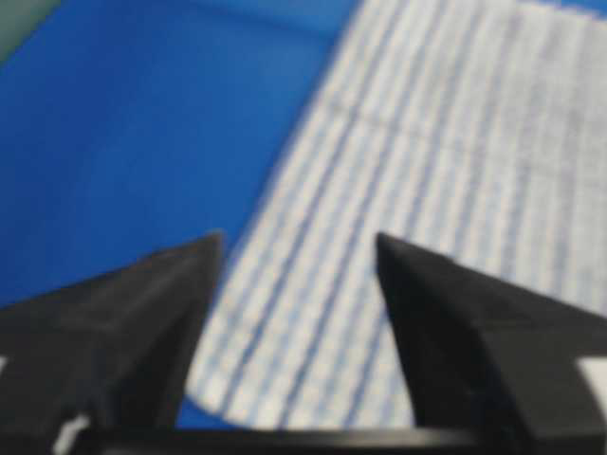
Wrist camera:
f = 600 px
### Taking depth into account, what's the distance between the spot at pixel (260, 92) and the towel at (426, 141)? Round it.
11 centimeters.

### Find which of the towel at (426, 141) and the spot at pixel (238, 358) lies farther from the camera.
The towel at (426, 141).

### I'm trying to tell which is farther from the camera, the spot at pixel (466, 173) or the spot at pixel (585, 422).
The spot at pixel (466, 173).

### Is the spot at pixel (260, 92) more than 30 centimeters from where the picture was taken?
Yes.

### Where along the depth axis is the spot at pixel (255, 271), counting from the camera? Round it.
32 centimeters.

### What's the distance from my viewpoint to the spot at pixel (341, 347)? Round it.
30 centimeters.

